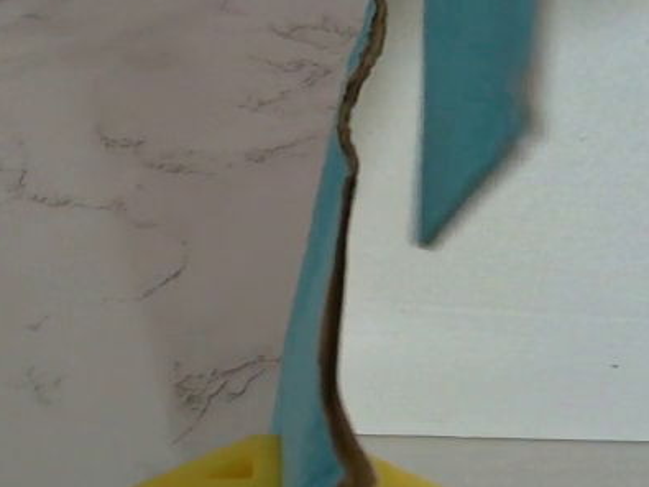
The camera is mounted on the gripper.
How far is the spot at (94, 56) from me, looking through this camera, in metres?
0.256
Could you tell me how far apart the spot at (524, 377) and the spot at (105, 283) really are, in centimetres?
12.2
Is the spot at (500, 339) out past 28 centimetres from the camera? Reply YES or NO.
NO.
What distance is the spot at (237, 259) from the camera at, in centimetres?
20.4
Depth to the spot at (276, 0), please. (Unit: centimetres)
30.6
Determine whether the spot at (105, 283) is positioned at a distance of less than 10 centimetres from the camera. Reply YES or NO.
NO.
